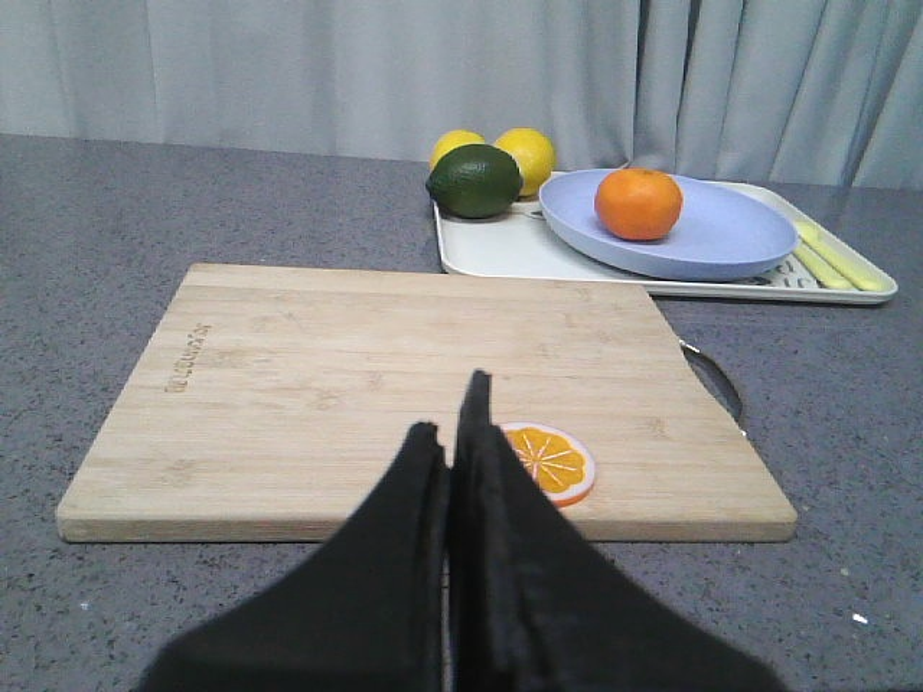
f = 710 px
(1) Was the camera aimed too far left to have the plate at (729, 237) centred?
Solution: yes
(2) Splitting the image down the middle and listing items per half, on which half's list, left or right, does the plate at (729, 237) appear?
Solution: right
